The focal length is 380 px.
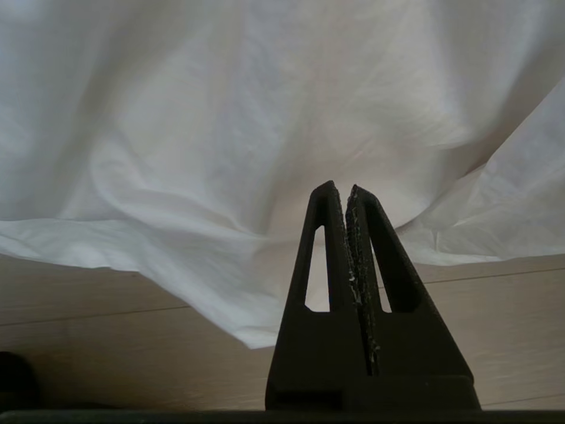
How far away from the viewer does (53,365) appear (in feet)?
1.783

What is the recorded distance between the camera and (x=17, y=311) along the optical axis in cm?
53.0

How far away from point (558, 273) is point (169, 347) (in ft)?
1.963

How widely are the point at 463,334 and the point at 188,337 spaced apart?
416 mm

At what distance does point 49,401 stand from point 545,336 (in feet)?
2.446

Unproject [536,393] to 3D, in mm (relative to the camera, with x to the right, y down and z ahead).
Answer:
(420, 301, 581)

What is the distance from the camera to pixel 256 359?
551 millimetres

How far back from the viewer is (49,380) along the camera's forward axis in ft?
1.790

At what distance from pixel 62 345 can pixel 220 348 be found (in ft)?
0.692

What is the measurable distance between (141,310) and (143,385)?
0.363ft

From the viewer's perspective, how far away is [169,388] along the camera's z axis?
55.1 cm

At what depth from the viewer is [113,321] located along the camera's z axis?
0.535 meters

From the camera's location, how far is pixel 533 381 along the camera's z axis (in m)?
0.579

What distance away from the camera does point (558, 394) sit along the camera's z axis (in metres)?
0.582

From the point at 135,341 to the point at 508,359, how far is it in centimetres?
57.1

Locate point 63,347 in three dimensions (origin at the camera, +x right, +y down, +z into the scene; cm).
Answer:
(-29.5, 18.4, 54.0)

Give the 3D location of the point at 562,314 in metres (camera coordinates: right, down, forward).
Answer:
(0.452, 0.165, 0.564)

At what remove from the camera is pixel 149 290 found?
0.529 meters
